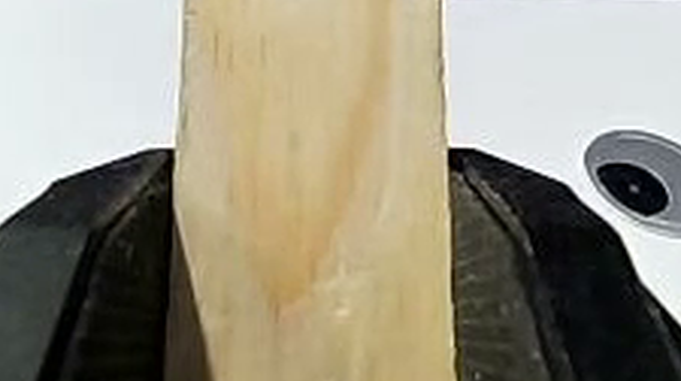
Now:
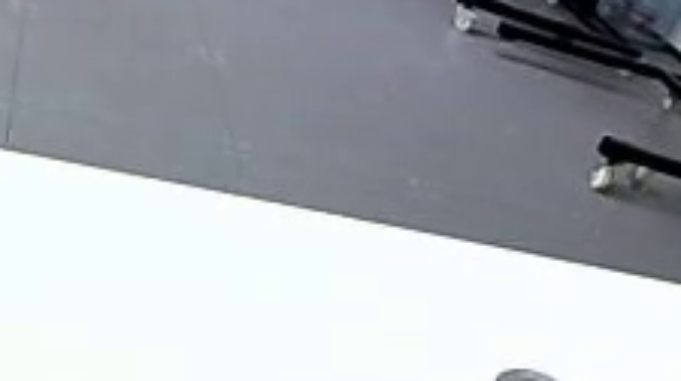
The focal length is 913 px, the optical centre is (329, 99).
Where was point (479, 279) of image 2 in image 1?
[570, 36]
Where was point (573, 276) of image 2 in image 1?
out of view
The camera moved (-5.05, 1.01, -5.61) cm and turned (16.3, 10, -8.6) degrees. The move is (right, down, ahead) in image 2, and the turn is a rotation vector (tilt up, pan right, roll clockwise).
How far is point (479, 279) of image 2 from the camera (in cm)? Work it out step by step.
Match in image 1: (570, 36)
Lens distortion: small
Without the rotation = (570, 36) rotated by (-16.3, -10, 8.6) degrees = (396, 322)
Disparity in x = 396 - 479 = -83 px
Pixels from centre = 396 - 329 = 67 px
Depth = (focal length * move right - pixels from centre * move ahead) / disparity = (913 * (-5.05) - 67 * (-5.61)) / (-83) = (-4610.65 - (-375.87)) / (-83) = -4234.78 / (-83) = 51.0 cm
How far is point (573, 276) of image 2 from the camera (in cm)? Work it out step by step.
Match in image 1: out of view, so can't triangulate
Depth: about 55.3 cm
